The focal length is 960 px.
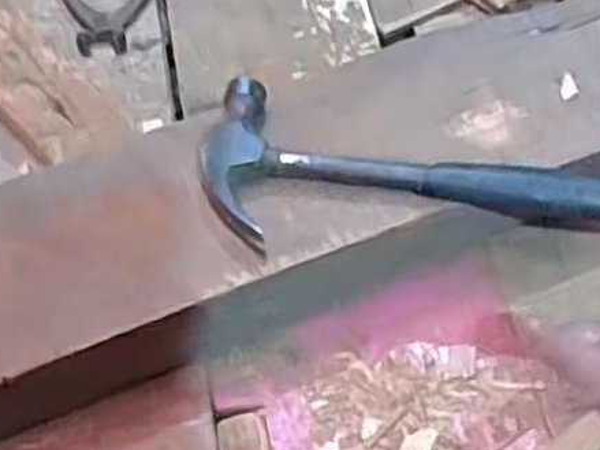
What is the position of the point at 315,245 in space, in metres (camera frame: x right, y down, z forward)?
(0.010, 0.013, 0.620)

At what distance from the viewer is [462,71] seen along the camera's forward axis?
699 millimetres

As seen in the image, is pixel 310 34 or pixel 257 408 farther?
pixel 310 34

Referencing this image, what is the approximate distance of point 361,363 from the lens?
0.67 metres

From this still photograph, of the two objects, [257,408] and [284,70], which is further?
[284,70]

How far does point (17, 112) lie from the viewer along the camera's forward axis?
75.3 cm

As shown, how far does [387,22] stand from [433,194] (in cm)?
28.7

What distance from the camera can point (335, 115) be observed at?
67.9 centimetres

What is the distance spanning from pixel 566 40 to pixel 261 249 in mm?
279

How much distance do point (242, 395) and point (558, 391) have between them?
0.22m

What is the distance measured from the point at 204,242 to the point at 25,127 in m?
0.21

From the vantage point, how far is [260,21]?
0.85 m

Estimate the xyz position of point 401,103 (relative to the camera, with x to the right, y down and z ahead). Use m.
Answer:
(0.072, -0.087, 0.686)

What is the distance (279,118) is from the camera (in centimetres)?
67.4

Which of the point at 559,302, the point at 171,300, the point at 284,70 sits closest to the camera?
the point at 171,300

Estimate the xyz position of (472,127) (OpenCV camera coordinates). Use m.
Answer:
(0.120, -0.068, 0.669)

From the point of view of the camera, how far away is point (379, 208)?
626 mm

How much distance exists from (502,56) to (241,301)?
26.2 centimetres

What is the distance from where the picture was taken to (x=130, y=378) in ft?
2.09

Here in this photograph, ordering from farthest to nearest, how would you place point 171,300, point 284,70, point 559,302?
point 284,70 → point 559,302 → point 171,300

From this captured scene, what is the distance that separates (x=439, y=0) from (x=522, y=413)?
1.286ft

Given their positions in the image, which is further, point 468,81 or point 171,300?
point 468,81

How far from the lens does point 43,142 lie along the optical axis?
74.4 cm
